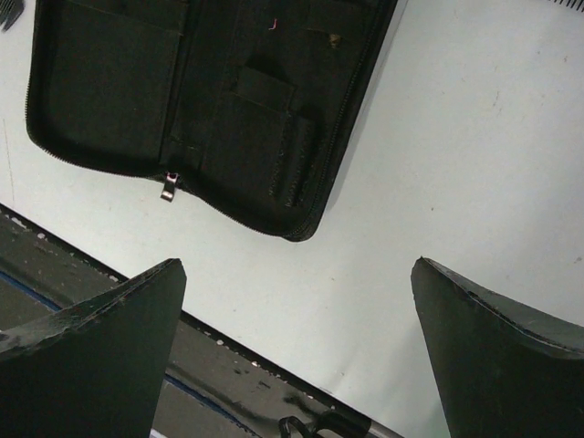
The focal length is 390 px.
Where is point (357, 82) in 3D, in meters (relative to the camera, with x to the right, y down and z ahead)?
(0.036, -0.076, 0.218)

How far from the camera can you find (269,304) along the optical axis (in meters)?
0.291

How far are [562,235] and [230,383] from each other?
0.850ft

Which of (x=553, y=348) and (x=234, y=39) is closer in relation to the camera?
(x=553, y=348)

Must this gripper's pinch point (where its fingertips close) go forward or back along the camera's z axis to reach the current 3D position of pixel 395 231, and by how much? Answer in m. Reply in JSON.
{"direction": "forward", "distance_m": 0.102}

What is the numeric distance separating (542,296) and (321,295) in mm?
139

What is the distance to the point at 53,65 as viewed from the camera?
25.6 cm

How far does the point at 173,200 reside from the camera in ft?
0.959

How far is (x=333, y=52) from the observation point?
22.1 centimetres

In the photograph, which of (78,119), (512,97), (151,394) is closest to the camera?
(151,394)

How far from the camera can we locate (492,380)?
0.088 metres

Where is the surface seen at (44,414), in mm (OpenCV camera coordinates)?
(-44, 35, 69)

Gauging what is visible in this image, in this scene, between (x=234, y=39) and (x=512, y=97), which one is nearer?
(x=512, y=97)

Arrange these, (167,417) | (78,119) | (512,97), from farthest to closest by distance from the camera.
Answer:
(167,417) → (78,119) → (512,97)

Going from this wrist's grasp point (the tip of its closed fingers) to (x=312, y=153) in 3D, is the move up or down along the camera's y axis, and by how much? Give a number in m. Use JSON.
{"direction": "up", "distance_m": 0.057}

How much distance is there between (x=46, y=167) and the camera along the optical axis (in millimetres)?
318

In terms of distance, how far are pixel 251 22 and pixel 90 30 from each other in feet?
0.342

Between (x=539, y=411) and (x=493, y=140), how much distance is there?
18.6 cm

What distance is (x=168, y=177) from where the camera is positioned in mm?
279

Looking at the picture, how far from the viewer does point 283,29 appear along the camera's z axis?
0.756 feet

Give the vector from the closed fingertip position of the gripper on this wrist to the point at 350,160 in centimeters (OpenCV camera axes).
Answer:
(3.5, -5.5, 9.9)

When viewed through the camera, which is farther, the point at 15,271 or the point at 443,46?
the point at 15,271

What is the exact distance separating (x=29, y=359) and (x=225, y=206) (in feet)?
0.663

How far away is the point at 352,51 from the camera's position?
21.6 cm

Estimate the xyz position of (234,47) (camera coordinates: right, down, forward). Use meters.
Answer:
(-0.036, -0.106, 0.243)

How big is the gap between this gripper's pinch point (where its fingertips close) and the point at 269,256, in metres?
0.134

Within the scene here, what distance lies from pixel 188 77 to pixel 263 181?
83 millimetres
